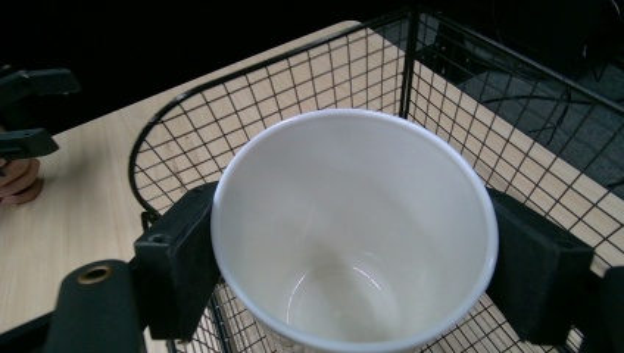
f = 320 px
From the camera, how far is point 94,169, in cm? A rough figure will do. 38 cm
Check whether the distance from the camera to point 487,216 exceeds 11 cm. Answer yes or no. no
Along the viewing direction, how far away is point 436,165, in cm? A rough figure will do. 8 cm
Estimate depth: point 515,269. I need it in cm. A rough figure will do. 7 cm
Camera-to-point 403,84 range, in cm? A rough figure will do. 24 cm
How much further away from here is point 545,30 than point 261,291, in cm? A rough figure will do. 107 cm
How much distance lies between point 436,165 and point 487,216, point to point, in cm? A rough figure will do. 2 cm
